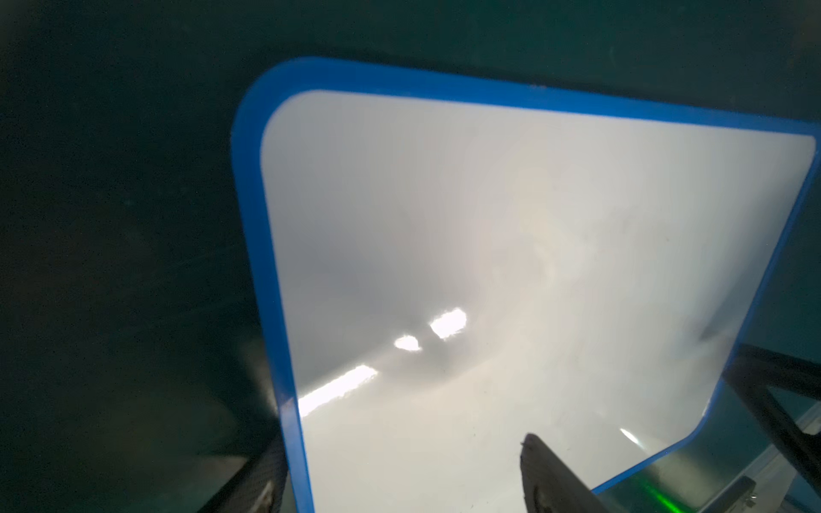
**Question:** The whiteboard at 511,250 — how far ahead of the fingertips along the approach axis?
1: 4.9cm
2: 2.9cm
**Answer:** 2

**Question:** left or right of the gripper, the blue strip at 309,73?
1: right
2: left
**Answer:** 2

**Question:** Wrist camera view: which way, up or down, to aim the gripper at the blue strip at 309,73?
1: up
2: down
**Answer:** 1

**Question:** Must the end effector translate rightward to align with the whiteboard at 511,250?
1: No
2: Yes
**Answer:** 2

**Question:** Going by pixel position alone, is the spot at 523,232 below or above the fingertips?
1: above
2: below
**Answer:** 1

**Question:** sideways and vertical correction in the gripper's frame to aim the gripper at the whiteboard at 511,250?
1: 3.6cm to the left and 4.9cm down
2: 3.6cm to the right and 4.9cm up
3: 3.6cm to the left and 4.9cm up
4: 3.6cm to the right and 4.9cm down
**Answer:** 2

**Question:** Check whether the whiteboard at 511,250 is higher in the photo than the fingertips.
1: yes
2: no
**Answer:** 1

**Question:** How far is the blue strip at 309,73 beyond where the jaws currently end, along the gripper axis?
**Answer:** 1.5cm

